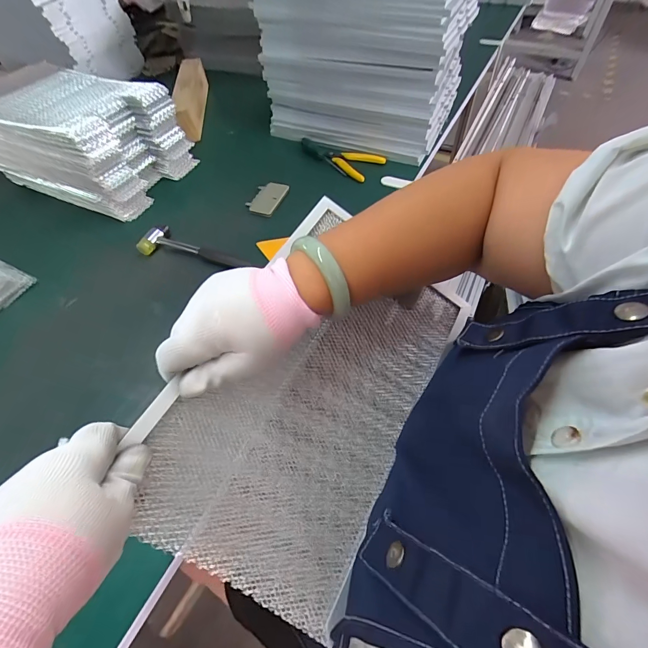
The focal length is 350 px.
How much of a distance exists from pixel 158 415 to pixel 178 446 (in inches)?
1.12

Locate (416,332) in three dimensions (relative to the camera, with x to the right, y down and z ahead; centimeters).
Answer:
(9.8, 0.9, 37.3)

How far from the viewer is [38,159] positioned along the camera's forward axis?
0.596 m

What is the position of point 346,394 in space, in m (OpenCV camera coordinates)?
(0.021, 0.066, 0.329)

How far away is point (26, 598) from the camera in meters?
0.140

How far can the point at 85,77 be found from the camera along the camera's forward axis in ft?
2.201

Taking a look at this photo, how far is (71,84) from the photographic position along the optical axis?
2.158 ft

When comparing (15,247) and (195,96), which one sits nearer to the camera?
(15,247)

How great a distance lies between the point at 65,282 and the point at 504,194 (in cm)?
61.7

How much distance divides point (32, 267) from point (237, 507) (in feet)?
1.825

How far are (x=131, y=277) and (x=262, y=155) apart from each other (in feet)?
1.308

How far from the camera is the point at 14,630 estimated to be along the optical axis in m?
0.133

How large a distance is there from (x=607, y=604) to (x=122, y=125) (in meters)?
0.814

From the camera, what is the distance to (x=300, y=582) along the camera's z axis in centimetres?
27.0

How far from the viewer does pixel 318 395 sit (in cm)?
31.8

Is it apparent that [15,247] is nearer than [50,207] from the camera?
Yes

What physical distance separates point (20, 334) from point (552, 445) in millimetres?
647

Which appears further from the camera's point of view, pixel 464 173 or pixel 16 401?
pixel 16 401

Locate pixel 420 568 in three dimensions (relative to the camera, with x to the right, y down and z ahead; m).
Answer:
(0.050, 0.126, 0.181)

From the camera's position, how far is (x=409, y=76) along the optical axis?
584mm

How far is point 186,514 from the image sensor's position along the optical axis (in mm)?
255

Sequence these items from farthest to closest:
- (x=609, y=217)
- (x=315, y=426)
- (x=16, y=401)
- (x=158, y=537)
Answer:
1. (x=16, y=401)
2. (x=315, y=426)
3. (x=158, y=537)
4. (x=609, y=217)

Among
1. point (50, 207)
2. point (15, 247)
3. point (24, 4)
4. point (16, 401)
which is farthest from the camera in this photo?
point (24, 4)
